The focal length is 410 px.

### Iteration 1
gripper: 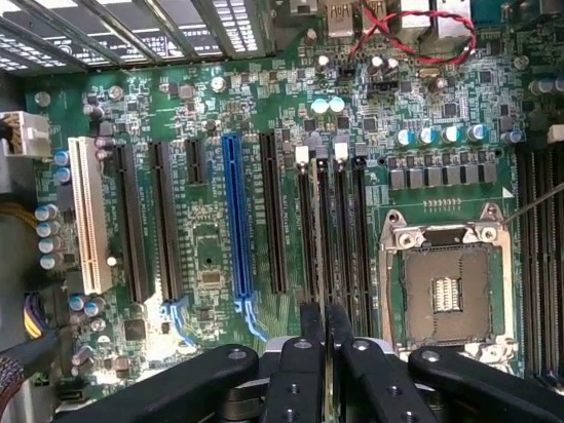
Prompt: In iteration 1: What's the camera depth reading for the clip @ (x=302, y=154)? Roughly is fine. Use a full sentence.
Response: The clip @ (x=302, y=154) appears at a camera distance of 8 inches.

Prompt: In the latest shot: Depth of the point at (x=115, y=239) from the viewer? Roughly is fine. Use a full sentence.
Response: From where the picture was taken, the point at (x=115, y=239) is about 9 inches away.


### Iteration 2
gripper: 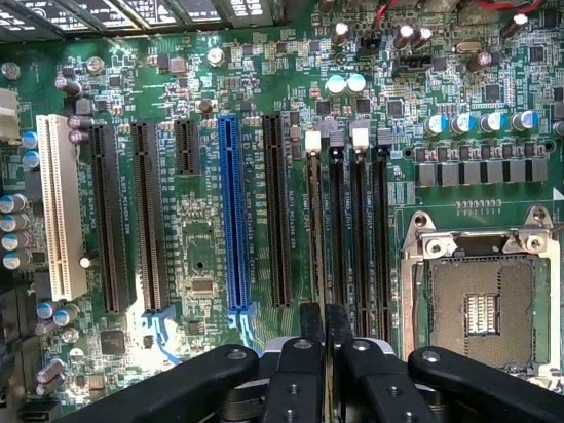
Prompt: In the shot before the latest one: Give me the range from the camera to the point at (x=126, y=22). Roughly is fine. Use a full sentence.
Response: The point at (x=126, y=22) sits 7 inches from the camera.

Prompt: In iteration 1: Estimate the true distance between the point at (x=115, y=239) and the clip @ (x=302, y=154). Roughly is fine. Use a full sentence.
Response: The distance from the point at (x=115, y=239) to the clip @ (x=302, y=154) is 5 inches.

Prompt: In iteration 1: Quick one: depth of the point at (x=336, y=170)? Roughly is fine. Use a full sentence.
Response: The estimated depth of the point at (x=336, y=170) from the camera is 9 inches.

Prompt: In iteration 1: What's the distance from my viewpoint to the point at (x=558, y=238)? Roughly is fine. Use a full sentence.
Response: The point at (x=558, y=238) appears at a camera distance of 9 inches.

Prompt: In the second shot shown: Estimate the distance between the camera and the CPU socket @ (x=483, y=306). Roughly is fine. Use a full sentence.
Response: The range from the camera to the CPU socket @ (x=483, y=306) is 8 inches.

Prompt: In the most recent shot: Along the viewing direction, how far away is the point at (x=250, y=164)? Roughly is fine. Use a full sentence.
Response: From the lens, the point at (x=250, y=164) is about 8 inches away.

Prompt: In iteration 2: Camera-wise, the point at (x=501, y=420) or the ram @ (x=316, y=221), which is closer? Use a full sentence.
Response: Depth-wise, of the point at (x=501, y=420) and the ram @ (x=316, y=221), the nearer is the point at (x=501, y=420).

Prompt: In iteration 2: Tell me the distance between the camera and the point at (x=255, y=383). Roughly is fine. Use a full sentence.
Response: Seen from the camera, the point at (x=255, y=383) lies at a depth of 4 inches.

